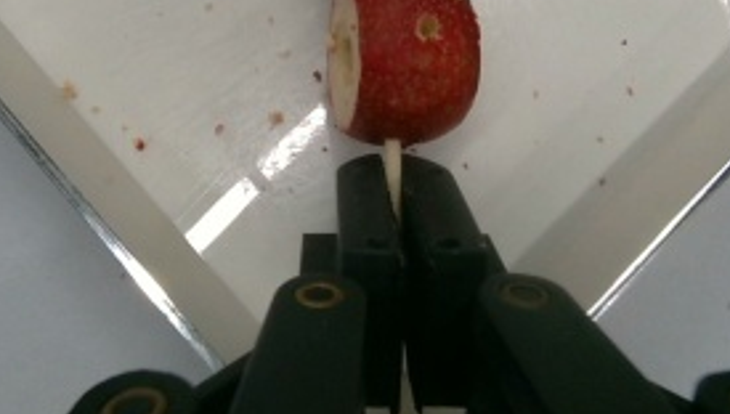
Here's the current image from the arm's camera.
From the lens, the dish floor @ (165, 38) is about 115mm away.
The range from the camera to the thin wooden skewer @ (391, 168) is 91mm.
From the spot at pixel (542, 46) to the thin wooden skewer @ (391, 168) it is 55mm.
